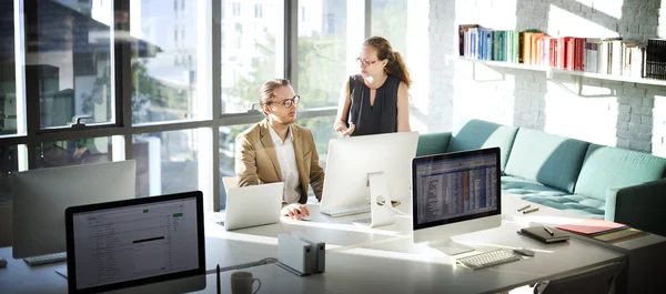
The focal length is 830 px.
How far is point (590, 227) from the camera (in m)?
4.059
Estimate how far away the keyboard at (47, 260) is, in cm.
351.8
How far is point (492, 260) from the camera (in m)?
3.574
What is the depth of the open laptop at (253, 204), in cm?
390.7
